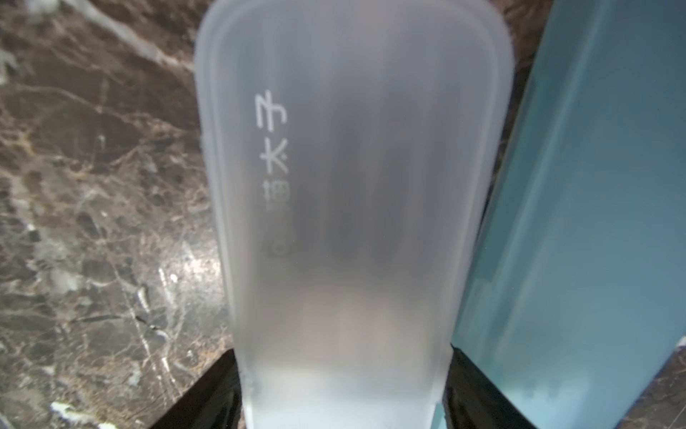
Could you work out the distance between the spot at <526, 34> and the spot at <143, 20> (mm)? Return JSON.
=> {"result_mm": 108}
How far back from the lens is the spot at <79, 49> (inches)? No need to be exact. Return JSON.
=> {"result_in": 3}
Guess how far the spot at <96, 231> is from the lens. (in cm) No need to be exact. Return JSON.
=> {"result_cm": 9}
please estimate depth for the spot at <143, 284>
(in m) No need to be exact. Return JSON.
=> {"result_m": 0.10}
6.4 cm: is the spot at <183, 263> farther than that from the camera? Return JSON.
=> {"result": true}
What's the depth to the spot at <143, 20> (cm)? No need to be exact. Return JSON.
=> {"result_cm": 7}
